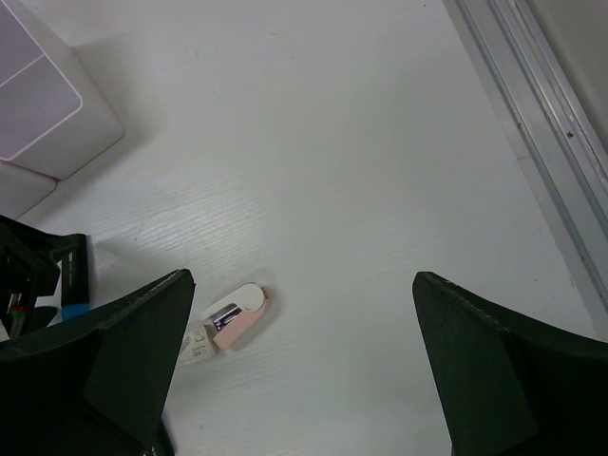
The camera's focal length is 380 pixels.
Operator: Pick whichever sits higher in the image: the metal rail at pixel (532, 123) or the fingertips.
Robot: the metal rail at pixel (532, 123)
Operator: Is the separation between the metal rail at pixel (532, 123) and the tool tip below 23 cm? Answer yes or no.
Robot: no
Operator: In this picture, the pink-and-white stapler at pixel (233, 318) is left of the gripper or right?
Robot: left
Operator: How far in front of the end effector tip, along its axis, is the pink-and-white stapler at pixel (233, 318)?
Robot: 3.1 in
